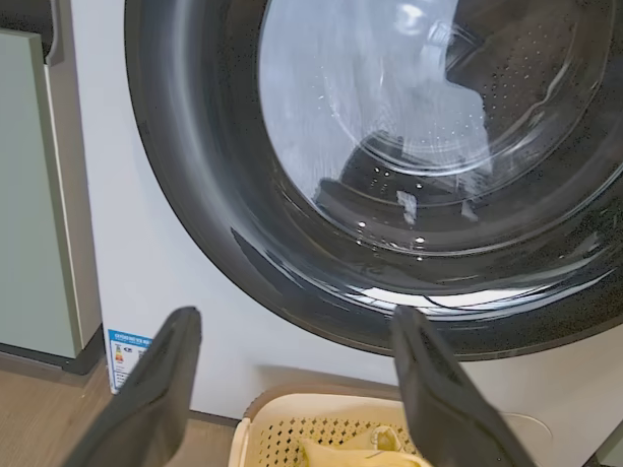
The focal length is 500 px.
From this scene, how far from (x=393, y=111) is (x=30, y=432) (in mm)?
603

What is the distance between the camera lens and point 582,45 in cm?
37.3

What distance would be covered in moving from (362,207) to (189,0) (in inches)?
9.04

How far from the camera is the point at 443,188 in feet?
1.500

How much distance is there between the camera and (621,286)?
0.419 metres

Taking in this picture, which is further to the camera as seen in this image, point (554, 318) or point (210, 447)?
point (210, 447)

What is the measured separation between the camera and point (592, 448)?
1.940ft

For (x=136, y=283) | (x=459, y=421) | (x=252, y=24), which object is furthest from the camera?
(x=136, y=283)

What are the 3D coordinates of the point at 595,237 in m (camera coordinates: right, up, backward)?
(0.235, -0.003, -0.417)

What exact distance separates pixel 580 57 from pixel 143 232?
0.410 m

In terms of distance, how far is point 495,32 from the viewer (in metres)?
0.382

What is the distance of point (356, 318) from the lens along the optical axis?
482 mm

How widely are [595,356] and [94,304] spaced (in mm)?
562

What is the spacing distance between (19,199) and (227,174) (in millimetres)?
232

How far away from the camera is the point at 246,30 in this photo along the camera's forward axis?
38.6 cm

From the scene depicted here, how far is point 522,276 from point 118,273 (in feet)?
1.329

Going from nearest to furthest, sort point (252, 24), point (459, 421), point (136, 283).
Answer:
1. point (459, 421)
2. point (252, 24)
3. point (136, 283)

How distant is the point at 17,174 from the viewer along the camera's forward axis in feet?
1.564

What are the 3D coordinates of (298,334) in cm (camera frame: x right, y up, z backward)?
(-1.5, -11.2, -54.5)

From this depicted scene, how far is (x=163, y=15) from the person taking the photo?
35.4cm

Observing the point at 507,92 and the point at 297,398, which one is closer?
the point at 507,92

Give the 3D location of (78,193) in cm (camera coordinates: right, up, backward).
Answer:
(-23.8, 4.1, -50.1)

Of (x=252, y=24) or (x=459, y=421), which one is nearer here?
(x=459, y=421)
